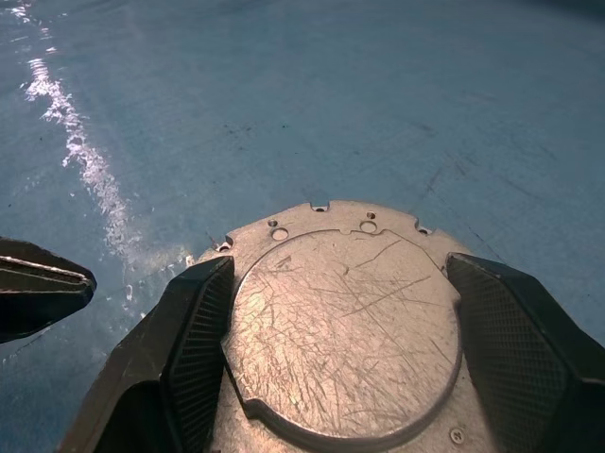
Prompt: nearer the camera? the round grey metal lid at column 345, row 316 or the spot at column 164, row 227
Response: The round grey metal lid at column 345, row 316 sits closer.

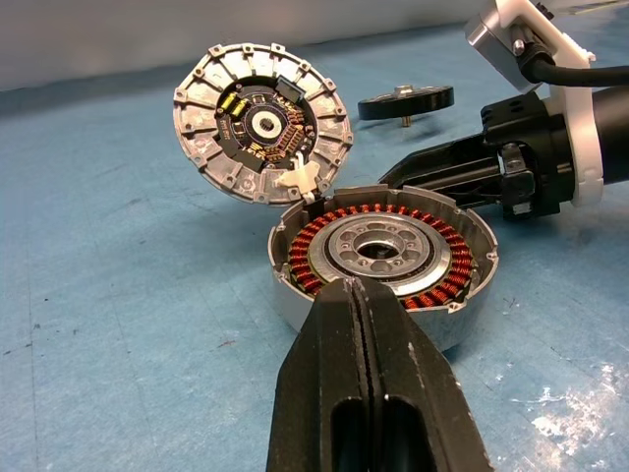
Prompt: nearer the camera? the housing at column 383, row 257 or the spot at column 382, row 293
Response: The spot at column 382, row 293 sits closer.

